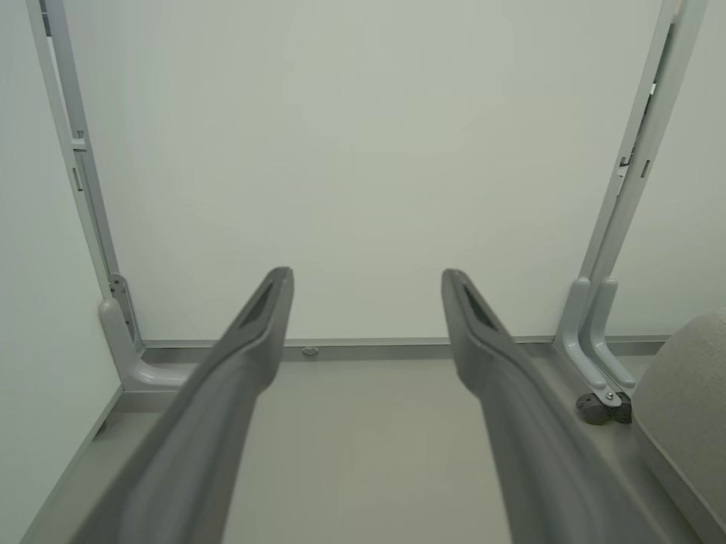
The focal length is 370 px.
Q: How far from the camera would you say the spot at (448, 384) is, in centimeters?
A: 78.6 cm from the camera.
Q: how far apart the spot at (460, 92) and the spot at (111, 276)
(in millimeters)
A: About 675 mm, straight-line.
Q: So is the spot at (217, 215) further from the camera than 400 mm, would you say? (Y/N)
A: Y
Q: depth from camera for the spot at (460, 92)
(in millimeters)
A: Roughly 586 mm.
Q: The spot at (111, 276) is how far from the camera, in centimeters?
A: Somewhere near 64.6 cm.
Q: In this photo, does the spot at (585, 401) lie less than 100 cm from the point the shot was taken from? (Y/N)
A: Y
